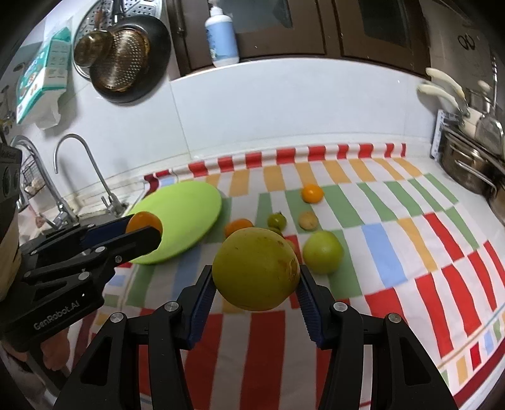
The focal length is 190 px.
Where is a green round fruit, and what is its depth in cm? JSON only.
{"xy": [322, 251], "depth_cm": 19.8}
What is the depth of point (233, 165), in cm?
44.8
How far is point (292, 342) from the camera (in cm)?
16.4
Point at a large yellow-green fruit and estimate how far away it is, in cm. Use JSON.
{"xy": [255, 268], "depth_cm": 8.9}
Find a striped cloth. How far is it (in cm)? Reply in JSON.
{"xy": [394, 258], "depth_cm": 21.1}
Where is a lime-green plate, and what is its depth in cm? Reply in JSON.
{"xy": [186, 217], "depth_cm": 33.7}
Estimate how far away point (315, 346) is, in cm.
15.6
